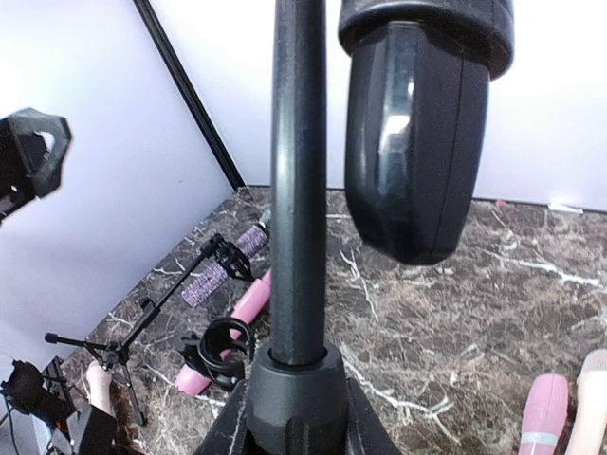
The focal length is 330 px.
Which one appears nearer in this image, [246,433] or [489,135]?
[246,433]

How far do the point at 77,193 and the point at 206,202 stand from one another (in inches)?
14.99

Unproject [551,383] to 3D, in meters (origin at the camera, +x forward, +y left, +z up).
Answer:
(0.215, -0.241, -0.146)

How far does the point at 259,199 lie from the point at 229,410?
766 mm

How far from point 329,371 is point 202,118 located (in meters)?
0.910

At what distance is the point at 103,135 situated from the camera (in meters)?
0.680

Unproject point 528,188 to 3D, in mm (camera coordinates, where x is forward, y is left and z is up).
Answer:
(459, -404, 69)

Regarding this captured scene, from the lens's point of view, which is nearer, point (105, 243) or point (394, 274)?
point (394, 274)

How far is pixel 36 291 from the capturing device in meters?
0.586

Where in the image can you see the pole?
(299, 190)

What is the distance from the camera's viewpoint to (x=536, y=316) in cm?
31.0

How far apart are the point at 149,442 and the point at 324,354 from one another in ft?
1.539

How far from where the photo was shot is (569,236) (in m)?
0.364

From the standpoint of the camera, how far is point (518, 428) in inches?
8.94

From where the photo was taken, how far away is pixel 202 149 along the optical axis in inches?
35.39

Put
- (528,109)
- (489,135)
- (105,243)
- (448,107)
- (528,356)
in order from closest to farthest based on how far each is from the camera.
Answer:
(448,107)
(528,356)
(528,109)
(489,135)
(105,243)

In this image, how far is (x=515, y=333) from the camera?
308 millimetres

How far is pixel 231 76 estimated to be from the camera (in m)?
0.707
